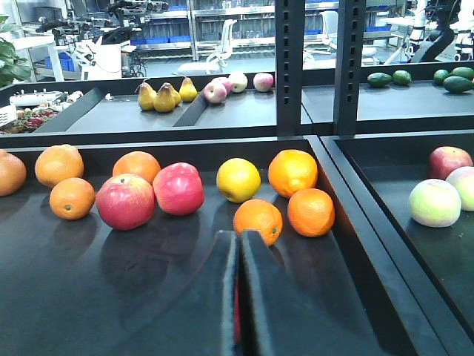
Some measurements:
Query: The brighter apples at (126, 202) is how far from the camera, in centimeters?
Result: Around 58.9cm.
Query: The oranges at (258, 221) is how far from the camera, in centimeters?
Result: Around 53.0cm.
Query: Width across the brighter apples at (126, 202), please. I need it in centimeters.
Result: 9.1cm or so.
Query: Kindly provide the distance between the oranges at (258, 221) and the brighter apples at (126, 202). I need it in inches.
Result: It's about 8.5in.
